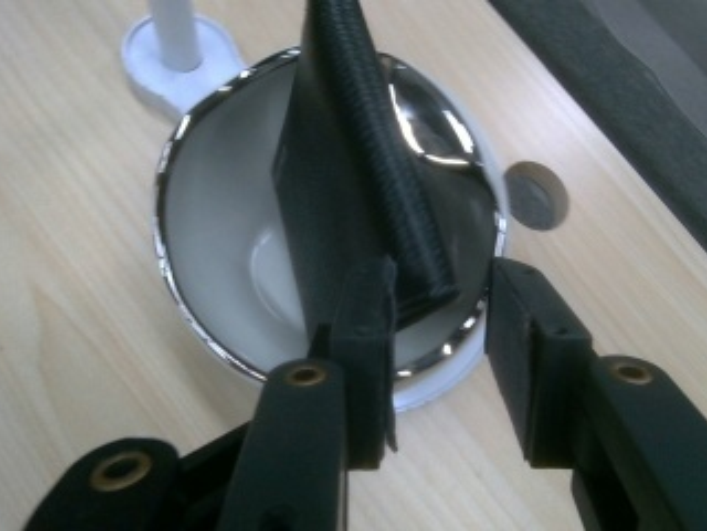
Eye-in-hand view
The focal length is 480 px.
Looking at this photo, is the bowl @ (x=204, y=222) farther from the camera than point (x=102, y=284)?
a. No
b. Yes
a
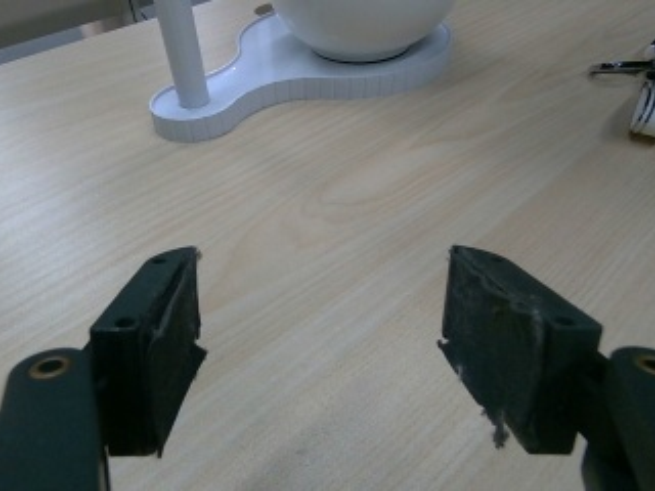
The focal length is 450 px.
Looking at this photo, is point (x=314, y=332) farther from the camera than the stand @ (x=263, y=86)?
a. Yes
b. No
b
